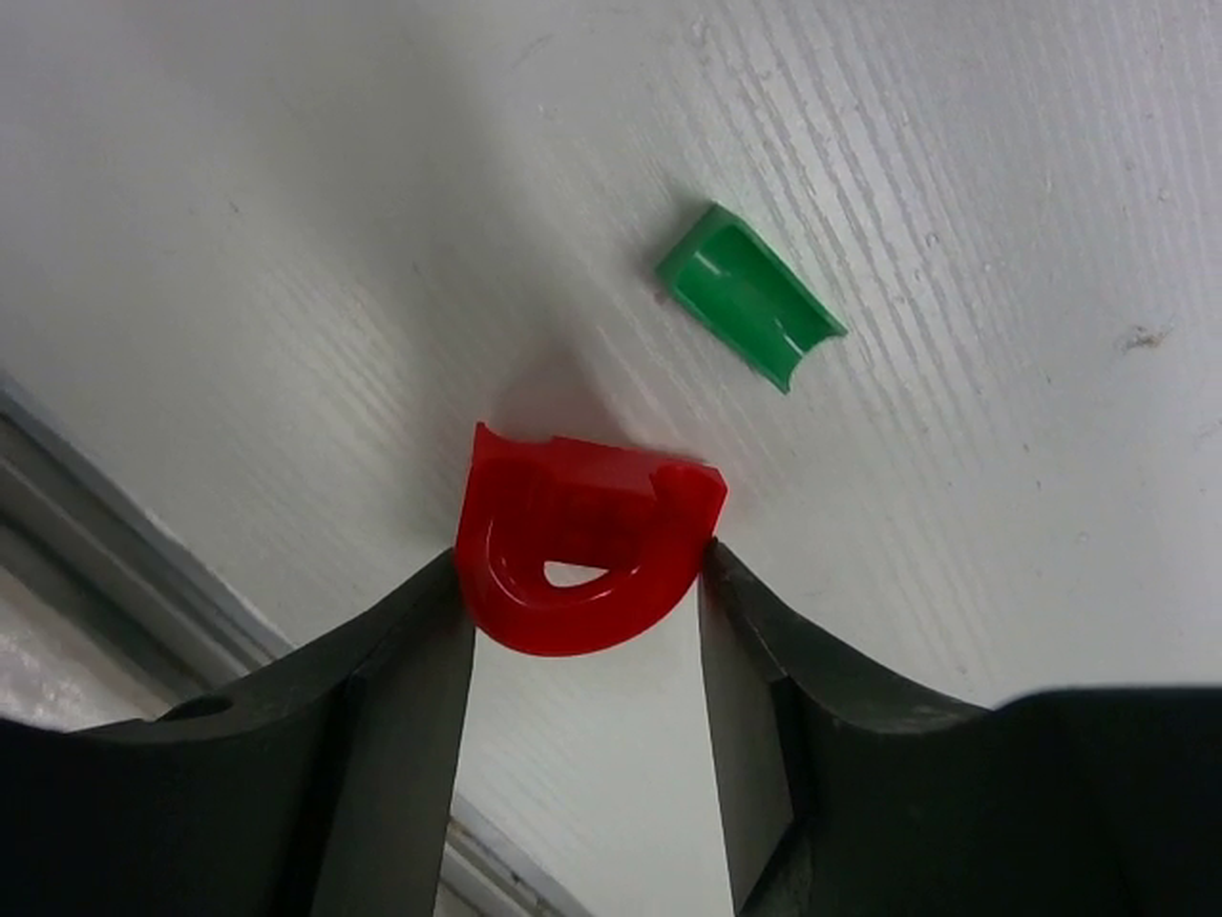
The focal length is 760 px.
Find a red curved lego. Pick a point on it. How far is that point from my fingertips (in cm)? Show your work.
Where the fingertips would meet: at (588, 561), depth ≈ 14.9 cm
Red curved lego: at (634, 514), depth ≈ 13.7 cm
Forward = object depth - fingertip depth = 13.7 - 14.9 = -1.2 cm
Right of the fingertips ≈ 0.9 cm
Down from the fingertips ≈ -1.0 cm
Distance = sqrt(forward^2 + right^2 + down^2) = sqrt((-1.2)^2 + 0.9^2 + (-1.0)^2) = 1.8 cm
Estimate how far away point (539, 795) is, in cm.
19.0
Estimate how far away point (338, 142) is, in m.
0.121
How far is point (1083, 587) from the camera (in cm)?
17.4
